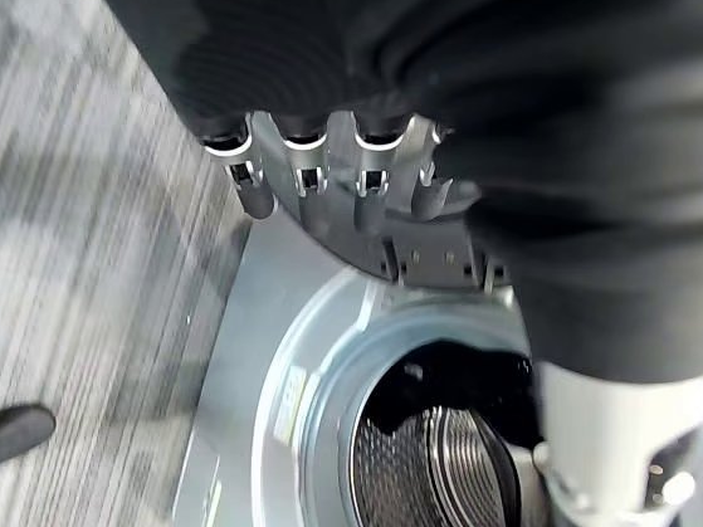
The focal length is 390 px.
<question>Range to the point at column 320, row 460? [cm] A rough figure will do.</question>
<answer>Approximately 43 cm</answer>
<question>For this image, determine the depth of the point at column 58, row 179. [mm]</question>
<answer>Approximately 458 mm</answer>
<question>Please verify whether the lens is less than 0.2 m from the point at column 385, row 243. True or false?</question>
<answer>False</answer>
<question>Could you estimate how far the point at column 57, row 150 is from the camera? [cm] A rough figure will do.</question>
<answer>Approximately 46 cm</answer>
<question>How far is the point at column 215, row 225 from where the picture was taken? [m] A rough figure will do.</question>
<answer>Approximately 0.58 m</answer>
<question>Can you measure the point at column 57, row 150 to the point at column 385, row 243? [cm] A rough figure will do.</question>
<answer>Approximately 39 cm</answer>
